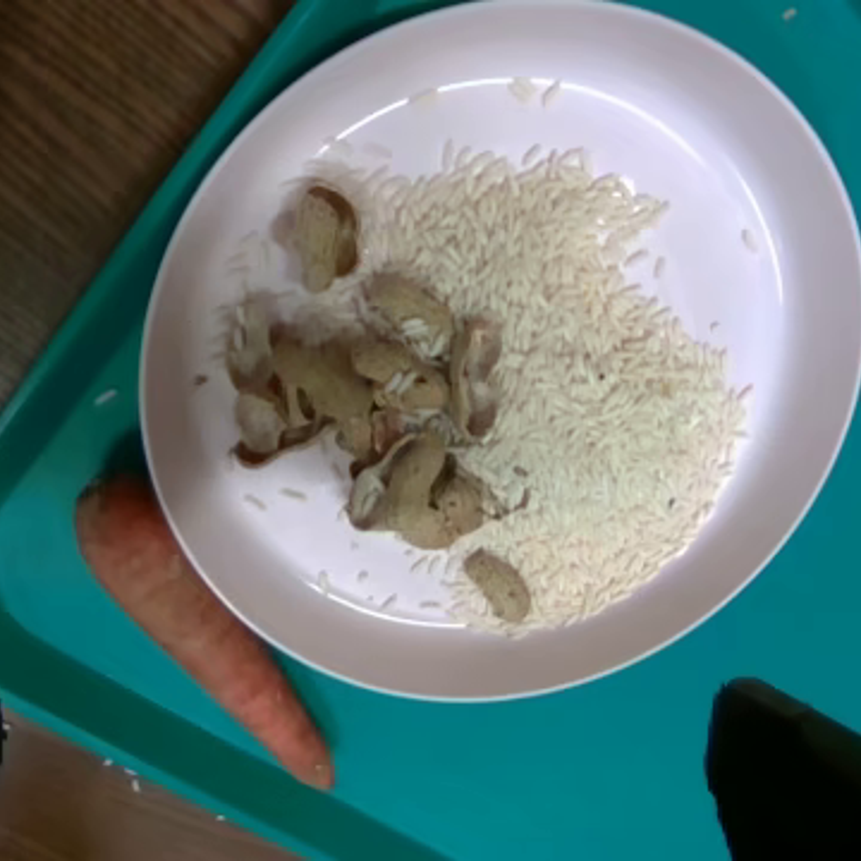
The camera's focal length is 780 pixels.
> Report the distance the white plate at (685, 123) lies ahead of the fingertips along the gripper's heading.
About 13.1 cm along the axis.
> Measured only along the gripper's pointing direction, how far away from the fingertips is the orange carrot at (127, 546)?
9.2 cm.
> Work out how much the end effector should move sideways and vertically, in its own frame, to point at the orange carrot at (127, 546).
The in-plane displacement from the gripper axis to the orange carrot at (127, 546) amounts to 5.7 cm left and 4.0 cm down.
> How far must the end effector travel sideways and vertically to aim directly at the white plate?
8.0 cm right and 5.7 cm up to line up with the white plate.
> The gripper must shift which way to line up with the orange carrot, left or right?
Pretty sure it's left.
